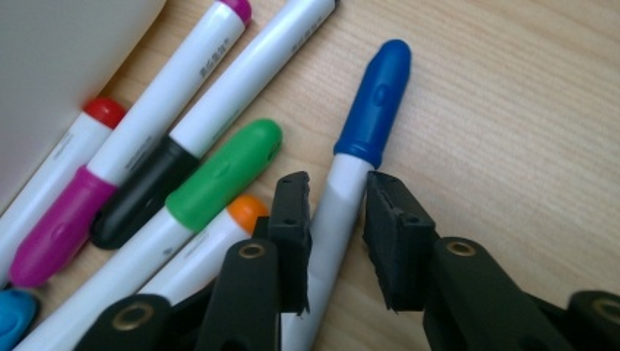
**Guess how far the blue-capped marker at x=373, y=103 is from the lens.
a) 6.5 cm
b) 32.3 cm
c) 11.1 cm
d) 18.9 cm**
c

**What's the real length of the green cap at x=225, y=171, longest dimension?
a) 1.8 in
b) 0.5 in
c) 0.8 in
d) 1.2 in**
a

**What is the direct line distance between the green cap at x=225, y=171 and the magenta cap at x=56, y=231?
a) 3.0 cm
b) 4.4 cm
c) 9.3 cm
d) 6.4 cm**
d

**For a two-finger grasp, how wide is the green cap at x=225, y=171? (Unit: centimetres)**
1.6 cm

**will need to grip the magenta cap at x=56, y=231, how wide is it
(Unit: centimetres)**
1.6 cm

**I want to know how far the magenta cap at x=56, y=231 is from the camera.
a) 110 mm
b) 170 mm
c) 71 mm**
a

